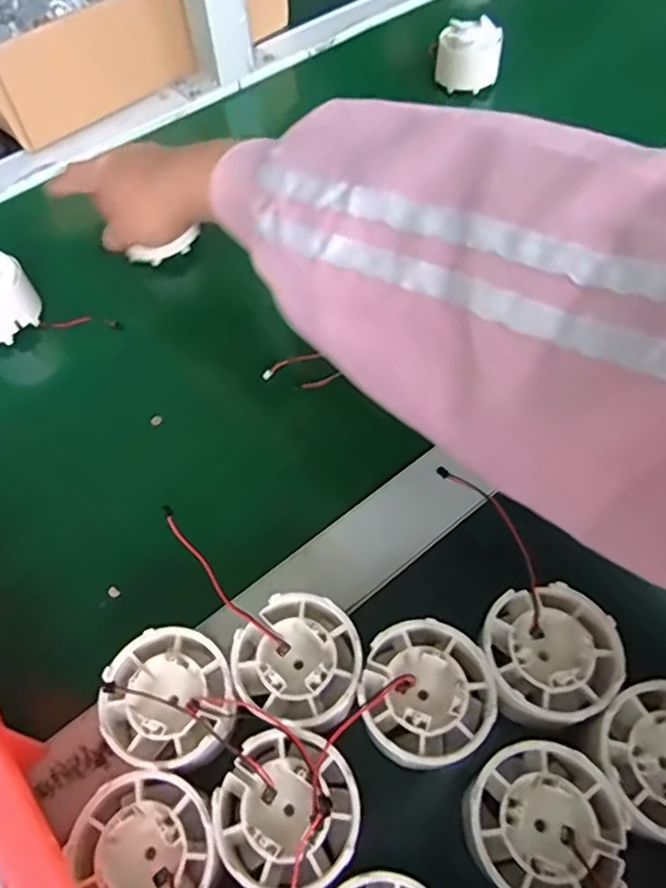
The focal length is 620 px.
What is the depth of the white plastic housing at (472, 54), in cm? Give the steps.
Edges: (472, 20), (472, 94)
Actual size ≈ 6.3 cm
Size in pixels = 94 - 20 = 74 px
Depth = focal length × actual size / size in pixels = 620 × 6.3 / 74 = 52.8 cm
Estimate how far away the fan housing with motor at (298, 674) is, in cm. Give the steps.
Edges: (297, 591), (297, 728)
Actual size ≈ 5.6 cm
Size in pixels = 728 - 591 = 137 px
Depth = focal length × actual size / size in pixels = 620 × 5.6 / 137 = 25.3 cm
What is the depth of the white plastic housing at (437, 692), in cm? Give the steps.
Edges: (427, 618), (427, 770)
Actual size ≈ 6.0 cm
Size in pixels = 770 - 618 = 152 px
Depth = focal length × actual size / size in pixels = 620 × 6.0 / 152 = 24.5 cm
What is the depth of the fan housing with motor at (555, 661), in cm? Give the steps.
Edges: (554, 582), (553, 730)
Actual size ≈ 5.9 cm
Size in pixels = √((554 - 553)² + (730 - 582)²) = 148 px
Depth = focal length × actual size / size in pixels = 620 × 5.9 / 148 = 24.7 cm
